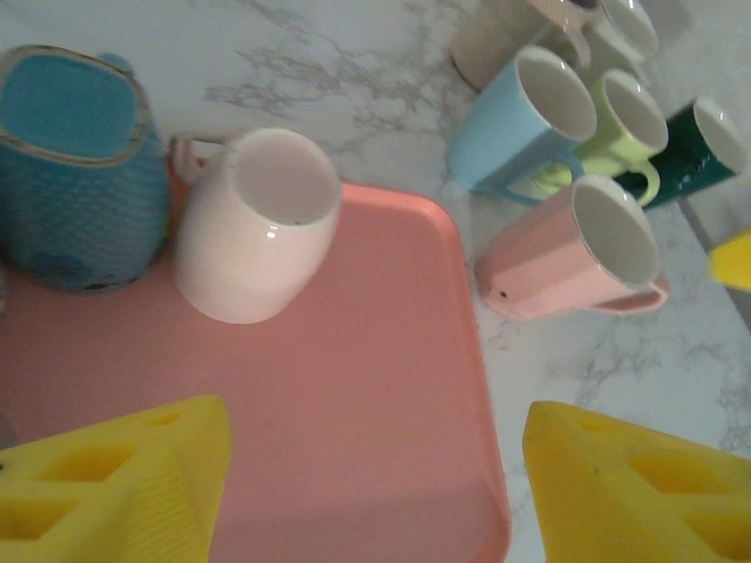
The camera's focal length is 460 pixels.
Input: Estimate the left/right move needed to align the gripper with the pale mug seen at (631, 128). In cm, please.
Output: Right 23 cm.
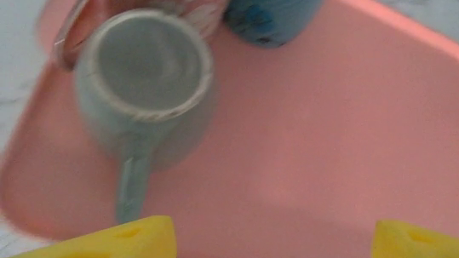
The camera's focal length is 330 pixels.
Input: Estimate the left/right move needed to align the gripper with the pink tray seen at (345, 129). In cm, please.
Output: Right 6 cm.
